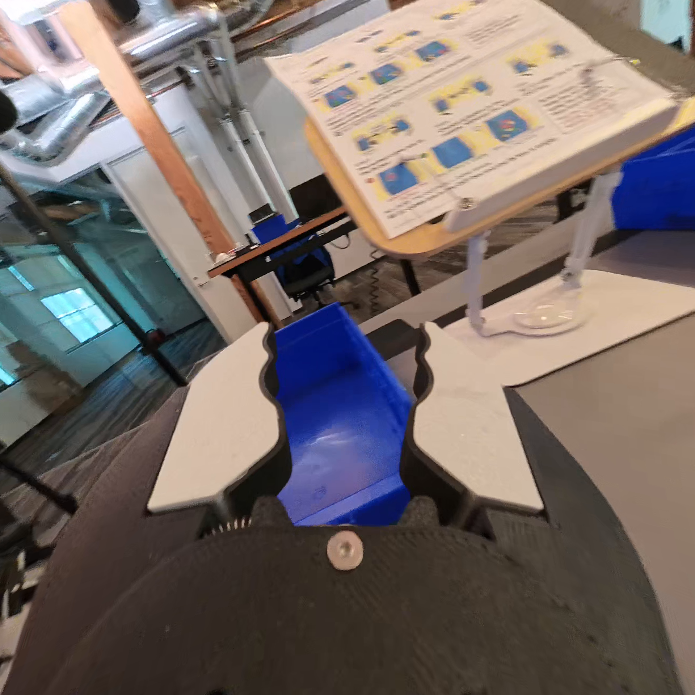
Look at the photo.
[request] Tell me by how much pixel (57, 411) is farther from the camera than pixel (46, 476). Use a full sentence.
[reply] The depth offset of pixel (57, 411) relative to pixel (46, 476) is 180.9 cm.
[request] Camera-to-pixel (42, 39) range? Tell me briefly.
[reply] Looking through the camera, pixel (42, 39) is about 214.3 cm away.
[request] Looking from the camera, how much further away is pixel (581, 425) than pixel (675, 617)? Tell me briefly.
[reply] Relative to pixel (675, 617), pixel (581, 425) is further back by 9.5 cm.
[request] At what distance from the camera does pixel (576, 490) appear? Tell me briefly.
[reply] The z-distance from the camera to pixel (576, 490) is 6.2 cm.
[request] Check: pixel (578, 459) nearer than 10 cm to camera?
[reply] No
